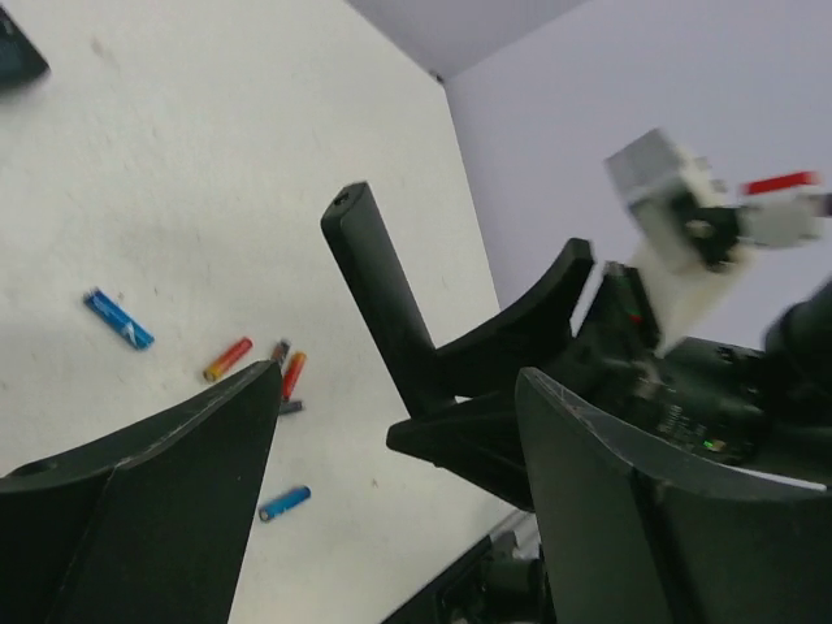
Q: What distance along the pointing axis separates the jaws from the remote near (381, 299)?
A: 67 millimetres.
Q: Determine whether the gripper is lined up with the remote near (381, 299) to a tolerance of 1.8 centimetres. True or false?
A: False.
